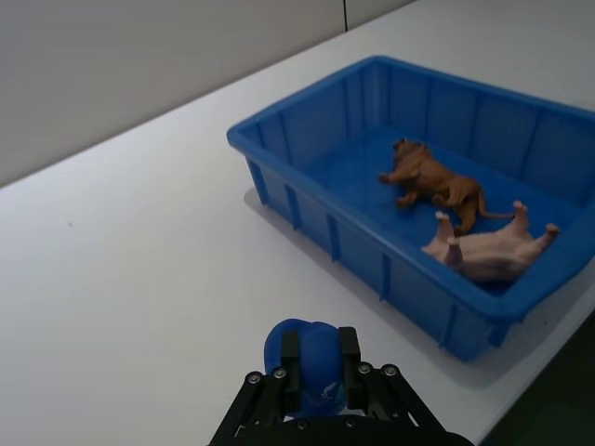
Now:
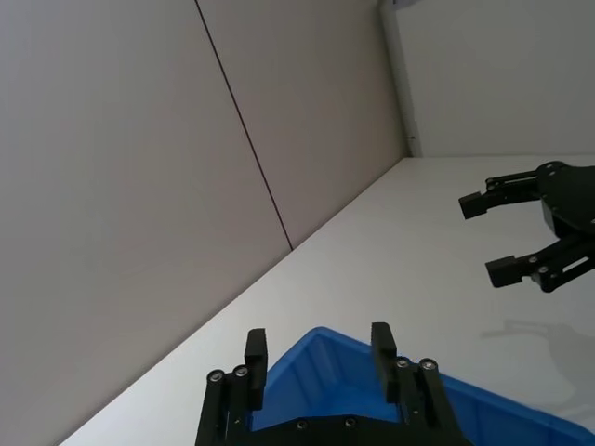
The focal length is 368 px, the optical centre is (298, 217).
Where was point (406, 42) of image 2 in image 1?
out of view
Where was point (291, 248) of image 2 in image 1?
[346, 29]
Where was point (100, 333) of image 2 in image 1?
[140, 43]
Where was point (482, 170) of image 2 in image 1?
out of view
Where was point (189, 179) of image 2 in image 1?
out of view
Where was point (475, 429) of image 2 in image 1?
[523, 156]
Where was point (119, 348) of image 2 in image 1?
[157, 69]
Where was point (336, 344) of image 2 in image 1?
[393, 71]
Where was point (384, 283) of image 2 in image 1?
[443, 66]
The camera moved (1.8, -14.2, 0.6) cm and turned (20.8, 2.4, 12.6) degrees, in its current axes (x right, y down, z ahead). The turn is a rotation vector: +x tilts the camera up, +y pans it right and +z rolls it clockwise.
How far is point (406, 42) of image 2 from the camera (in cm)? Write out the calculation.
Match in image 1: out of view, so can't triangulate
Estimated depth: about 77.4 cm
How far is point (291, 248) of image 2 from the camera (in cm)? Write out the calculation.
Match in image 1: (346, 29)
Lens distortion: small
With the camera's turn undone = (346, 29) rotated by (-20.8, -2.4, -12.6) degrees = (302, 172)
Parallax in y = 172 - 248 = -76 px
Pixels from centre = 172 - 217 = -45 px
Depth = (focal length * move down - pixels from centre * move ahead) / parallax = (368 * (-14.2) - (-45) * 0.6) / (-76) = (-5225.6 - (-27)) / (-76) = -5198.6 / (-76) = 68.4 cm
